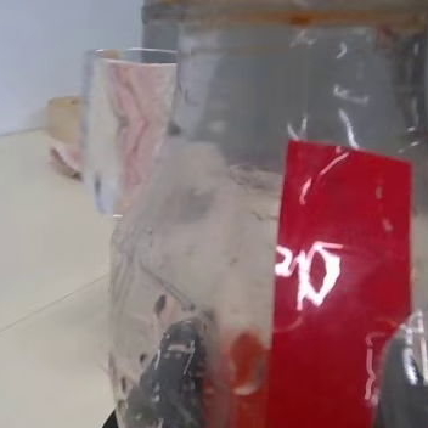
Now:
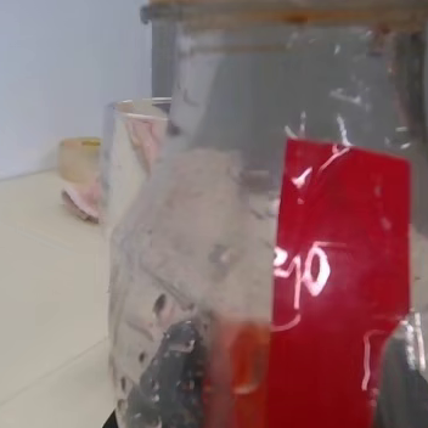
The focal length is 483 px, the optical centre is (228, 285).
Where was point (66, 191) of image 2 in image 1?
[55, 149]
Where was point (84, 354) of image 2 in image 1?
[68, 298]
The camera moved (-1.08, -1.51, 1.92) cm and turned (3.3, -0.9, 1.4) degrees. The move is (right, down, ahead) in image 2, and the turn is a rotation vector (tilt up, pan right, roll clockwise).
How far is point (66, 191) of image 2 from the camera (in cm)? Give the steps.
In image 1: (55, 149)
Lens distortion: small
With the camera's turn undone = (55, 149) rotated by (-3.3, 0.9, -1.4) degrees = (63, 183)
Shift in y = 183 - 191 = -8 px, too small to triangulate
Estimated depth ≈ 56.6 cm
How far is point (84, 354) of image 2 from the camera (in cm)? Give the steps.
In image 1: (68, 298)
Lens distortion: small
With the camera's turn undone = (68, 298) rotated by (-3.3, 0.9, -1.4) degrees = (77, 330)
Shift in y = 330 - 354 = -24 px
Pixels from centre = 330 - 285 = 45 px
Depth = (focal length · move down - pixels from centre · move ahead) / shift = (483 · (-1.51) - 45 · 1.92) / (-24) = (-729.33 - 86.4) / (-24) = -815.73 / (-24) = 34.0 cm
